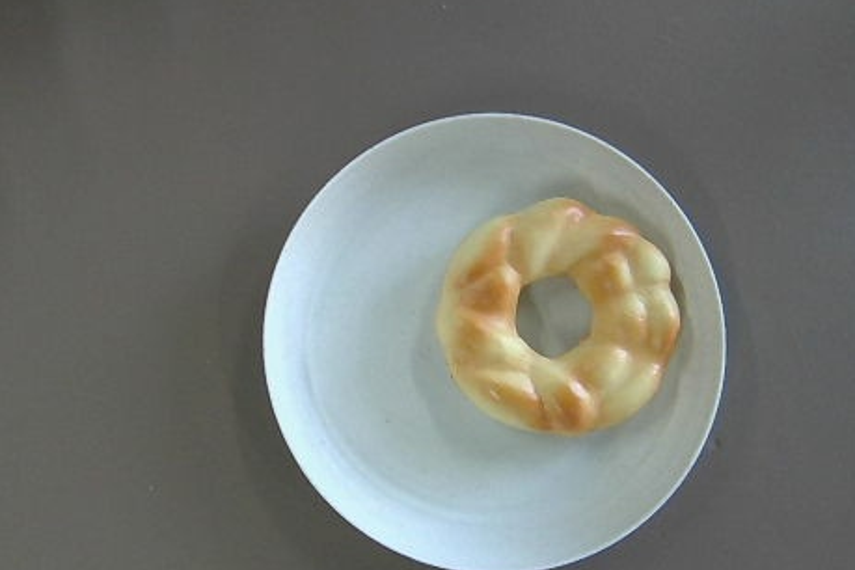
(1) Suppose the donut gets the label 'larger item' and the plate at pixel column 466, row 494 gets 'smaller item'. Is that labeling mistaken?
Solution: Yes
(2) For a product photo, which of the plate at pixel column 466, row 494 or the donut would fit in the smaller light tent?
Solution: The donut
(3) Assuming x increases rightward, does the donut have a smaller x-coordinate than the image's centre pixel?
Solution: No
